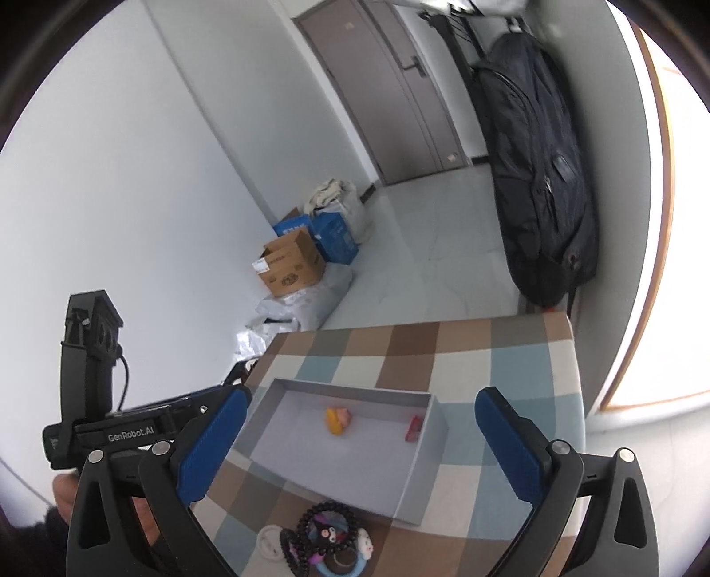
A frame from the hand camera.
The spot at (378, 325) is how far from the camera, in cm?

104.6 cm

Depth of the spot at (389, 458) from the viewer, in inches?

8.8 in

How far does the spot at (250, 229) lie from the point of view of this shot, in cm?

125.5 cm

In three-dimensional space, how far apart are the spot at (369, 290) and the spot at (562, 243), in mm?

960 mm

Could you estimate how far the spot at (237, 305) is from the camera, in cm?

117.4 cm

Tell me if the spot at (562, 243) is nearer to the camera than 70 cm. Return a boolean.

true

